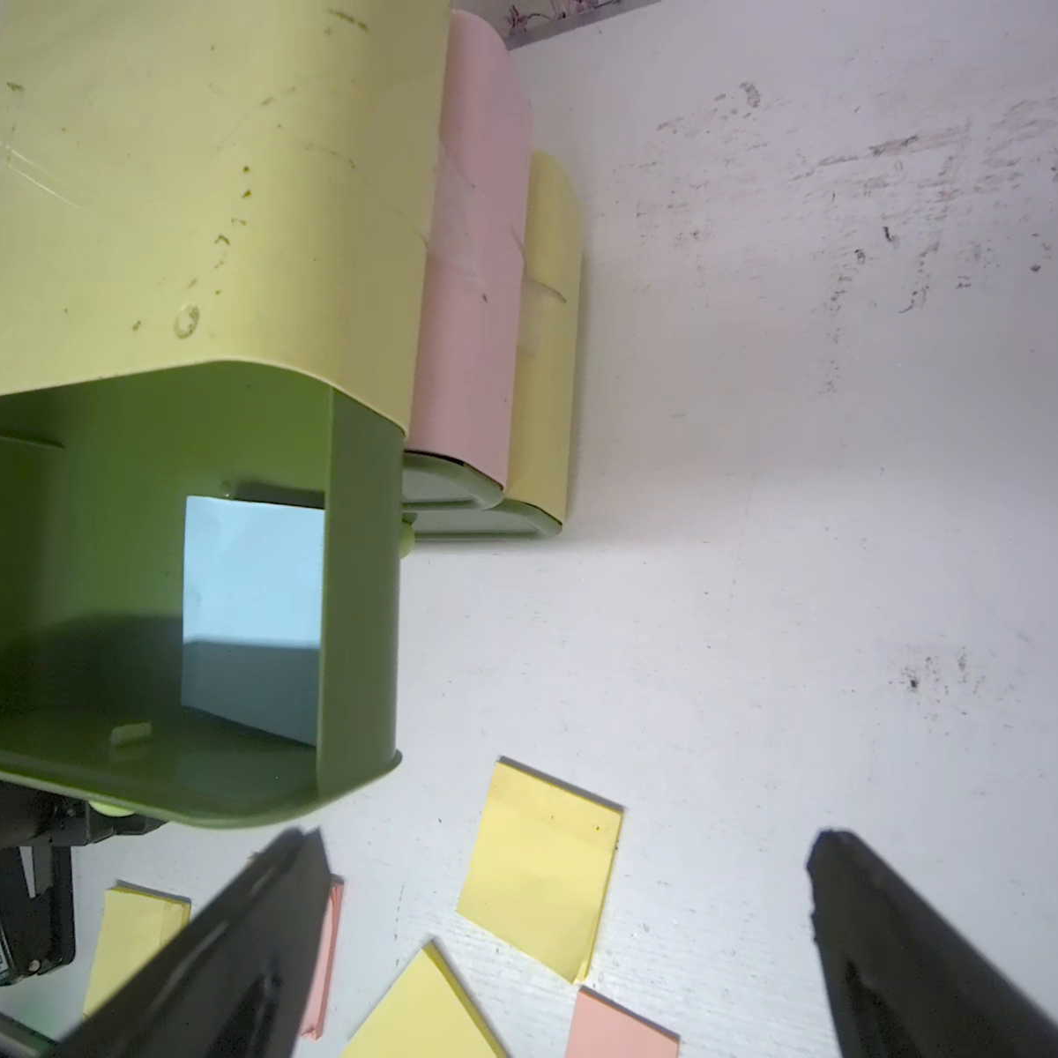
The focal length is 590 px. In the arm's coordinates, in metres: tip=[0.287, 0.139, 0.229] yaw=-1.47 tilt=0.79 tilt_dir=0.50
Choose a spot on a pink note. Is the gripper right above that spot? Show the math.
Pink note: pixel (598, 1023)
Where the gripper would land: (717, 748)
Gap right in the picture ≈ -0.064 m
Gap up in the picture ≈ -0.121 m
Picture right, in the arm's axes = (cos(yaw), sin(yaw)) = (cos(-1.47), sin(-1.47)) = (0.101, -0.995)
Picture up, in the arm's axes = (-sin(yaw), cos(yaw)) = (0.995, 0.101)
Move = gap right × picture right + gap up × picture up = -0.064 × (0.101, -0.995) + (-0.121) × (0.995, 0.101) = (-0.127, 0.051) m
Target = tip + move = (0.287, 0.139) + (-0.127, 0.051) = (0.160, 0.190) m
Length of the move = √((-0.127)² + 0.051²) = 0.137 m
Lined up (within 0.02 m)? 0.137 ≥ 0.02, so no
